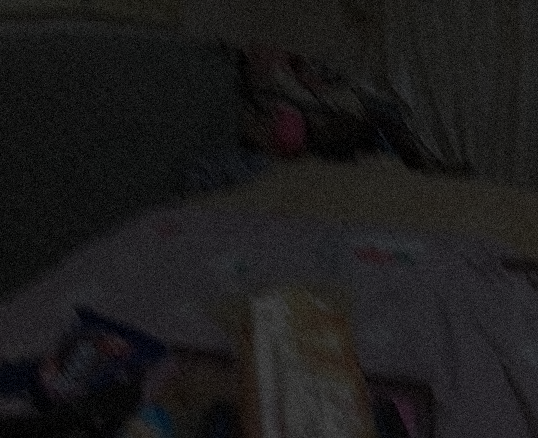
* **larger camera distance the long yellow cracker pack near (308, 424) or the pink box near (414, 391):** the pink box
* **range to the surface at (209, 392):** 13.1 inches
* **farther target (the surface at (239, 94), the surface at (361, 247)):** the surface at (239, 94)
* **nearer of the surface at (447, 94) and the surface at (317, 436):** the surface at (317, 436)
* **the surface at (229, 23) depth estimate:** 82.6 inches
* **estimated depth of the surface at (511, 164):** 85.2 inches
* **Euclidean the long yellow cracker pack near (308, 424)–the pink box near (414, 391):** 12.5 inches
